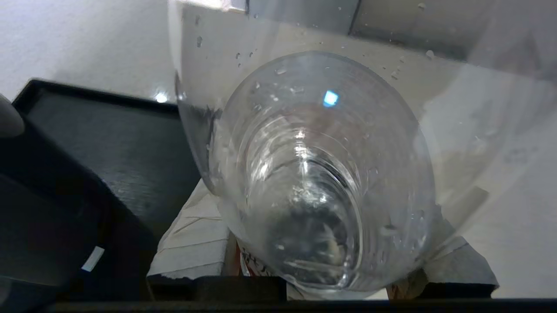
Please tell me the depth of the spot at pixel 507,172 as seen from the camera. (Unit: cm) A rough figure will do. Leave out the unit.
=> 30
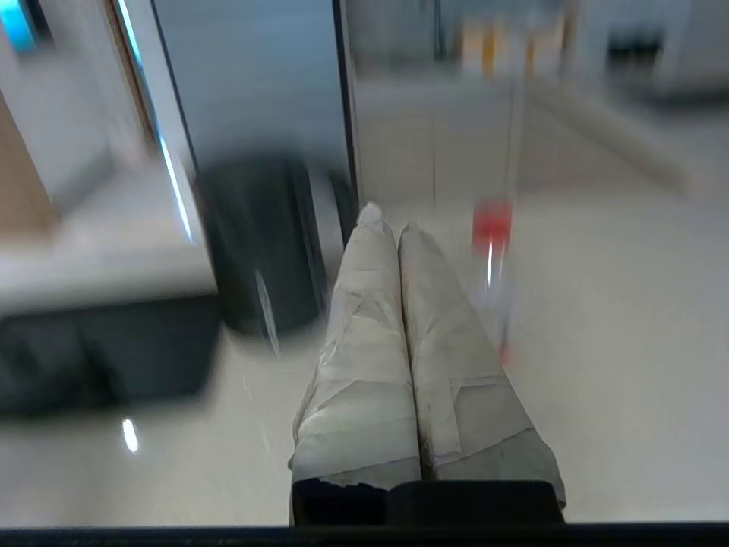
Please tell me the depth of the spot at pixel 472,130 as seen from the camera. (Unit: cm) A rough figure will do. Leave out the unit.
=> 200
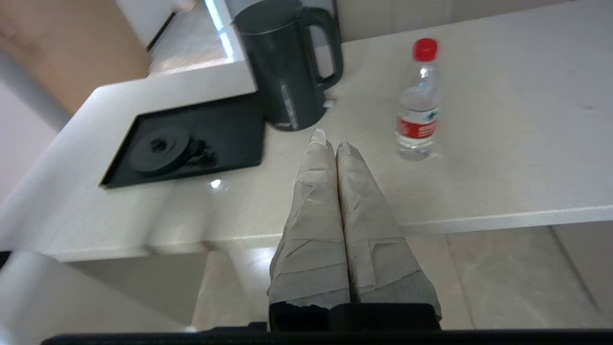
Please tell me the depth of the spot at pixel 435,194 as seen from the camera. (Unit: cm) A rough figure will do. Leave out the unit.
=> 48
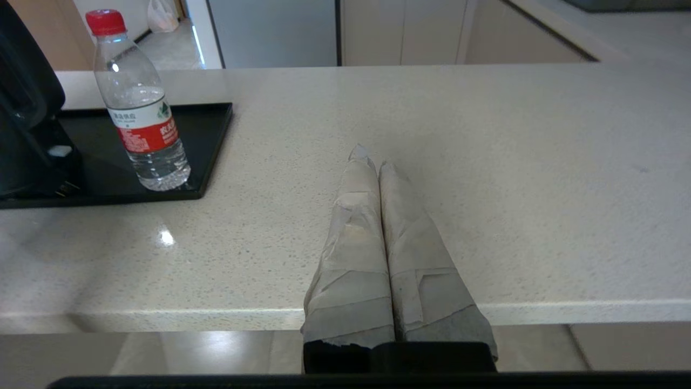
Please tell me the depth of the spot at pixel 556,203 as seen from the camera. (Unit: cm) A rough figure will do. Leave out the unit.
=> 41
